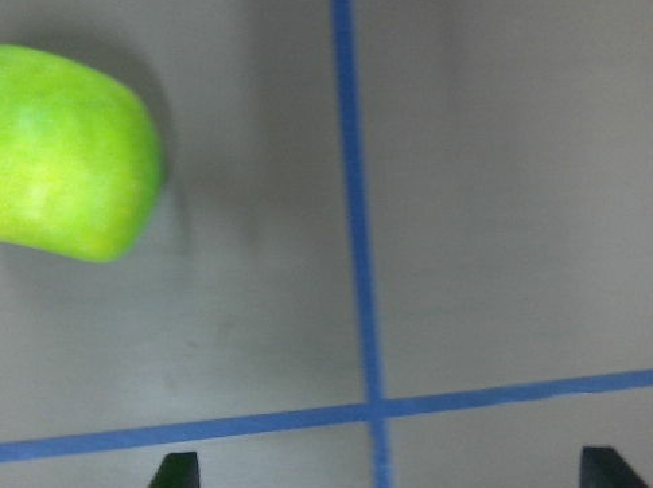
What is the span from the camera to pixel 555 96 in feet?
0.998

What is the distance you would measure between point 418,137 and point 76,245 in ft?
0.526

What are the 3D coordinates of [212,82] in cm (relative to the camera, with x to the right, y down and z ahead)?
(-5.1, -7.2, 27.9)

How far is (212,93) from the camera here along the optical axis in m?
0.280

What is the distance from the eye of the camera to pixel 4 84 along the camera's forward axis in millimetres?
213

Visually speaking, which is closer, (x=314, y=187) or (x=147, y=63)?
(x=147, y=63)

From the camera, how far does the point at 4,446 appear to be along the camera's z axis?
0.298 metres

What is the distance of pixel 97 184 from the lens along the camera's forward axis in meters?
0.219

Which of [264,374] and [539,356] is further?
[539,356]

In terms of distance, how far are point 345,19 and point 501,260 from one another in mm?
141

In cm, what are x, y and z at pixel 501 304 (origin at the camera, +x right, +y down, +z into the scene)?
(9.1, 3.1, 32.2)

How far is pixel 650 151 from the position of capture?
318 mm

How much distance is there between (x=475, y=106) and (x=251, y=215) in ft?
0.393

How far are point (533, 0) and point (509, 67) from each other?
33 mm

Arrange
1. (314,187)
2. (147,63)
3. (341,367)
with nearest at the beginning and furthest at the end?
(147,63)
(314,187)
(341,367)

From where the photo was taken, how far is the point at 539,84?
0.302m

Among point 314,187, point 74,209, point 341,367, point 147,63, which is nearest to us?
point 74,209

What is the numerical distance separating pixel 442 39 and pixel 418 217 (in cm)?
8.4

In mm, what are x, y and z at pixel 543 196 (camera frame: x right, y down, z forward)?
(110, -24, 314)

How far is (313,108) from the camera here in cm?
28.8

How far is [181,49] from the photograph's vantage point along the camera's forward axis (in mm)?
274

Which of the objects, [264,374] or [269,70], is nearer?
[269,70]

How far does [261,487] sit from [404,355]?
0.328 feet
